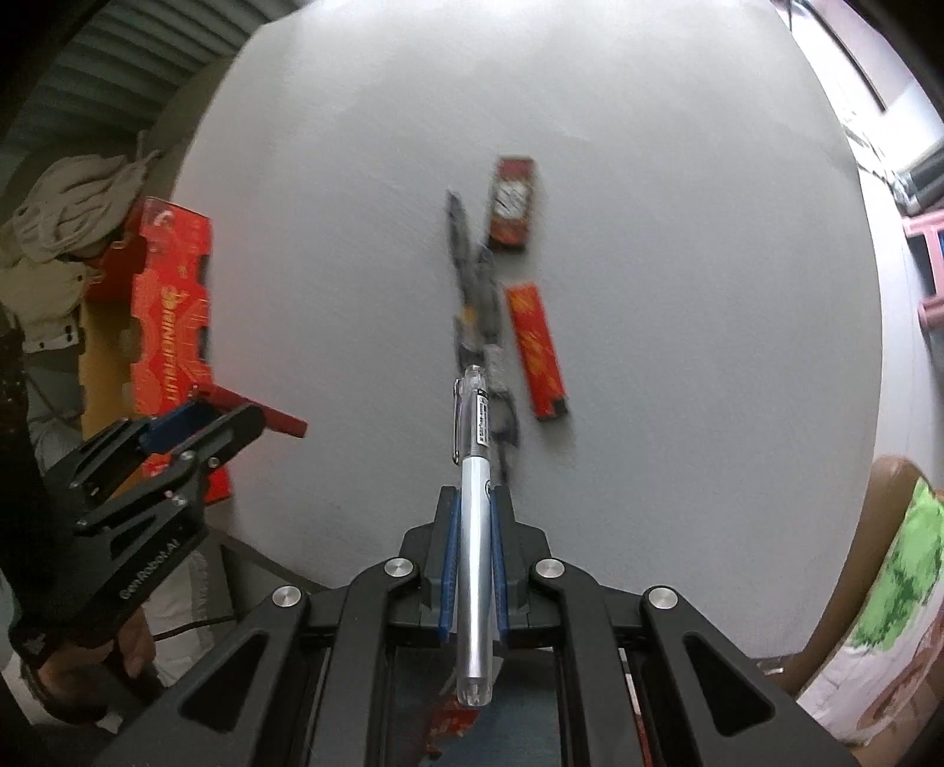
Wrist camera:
Looking at the longer red lighter at pixel (538,354), how wide is it? Round it.
-> 0.02 m
Estimate the distance that separates the short red lighter at pixel (515,204) and the longer red lighter at pixel (538,354).
A) 0.09 m
B) 0.06 m
-> A) 0.09 m
The short red lighter at pixel (515,204) — depth?
A) 0.34 m
B) 0.19 m
C) 0.61 m
D) 0.11 m
-> B) 0.19 m
